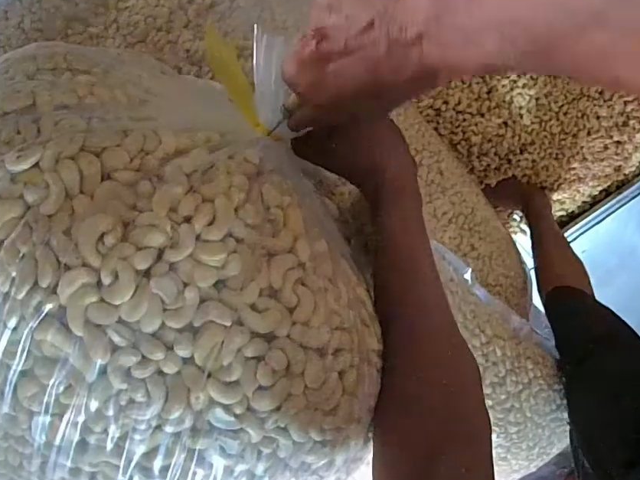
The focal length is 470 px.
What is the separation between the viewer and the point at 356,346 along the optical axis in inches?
11.13

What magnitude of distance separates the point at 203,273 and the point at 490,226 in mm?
571

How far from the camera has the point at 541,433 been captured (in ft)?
1.771

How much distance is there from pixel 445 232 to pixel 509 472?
0.353 metres

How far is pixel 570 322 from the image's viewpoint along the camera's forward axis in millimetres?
628

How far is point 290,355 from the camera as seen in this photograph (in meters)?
0.253

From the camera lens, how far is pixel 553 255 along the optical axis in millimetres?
738

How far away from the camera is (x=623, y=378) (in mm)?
512

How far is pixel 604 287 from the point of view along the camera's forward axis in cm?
100.9

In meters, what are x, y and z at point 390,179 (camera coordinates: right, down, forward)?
(0.053, -0.046, 0.353)

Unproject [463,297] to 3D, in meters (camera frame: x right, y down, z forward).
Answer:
(0.147, 0.060, 0.469)

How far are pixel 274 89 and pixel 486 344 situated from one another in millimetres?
343

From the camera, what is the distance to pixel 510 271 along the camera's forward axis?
70.7 cm

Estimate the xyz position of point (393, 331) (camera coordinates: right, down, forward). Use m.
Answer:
(0.051, 0.064, 0.328)

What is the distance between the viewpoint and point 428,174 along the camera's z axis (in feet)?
2.168
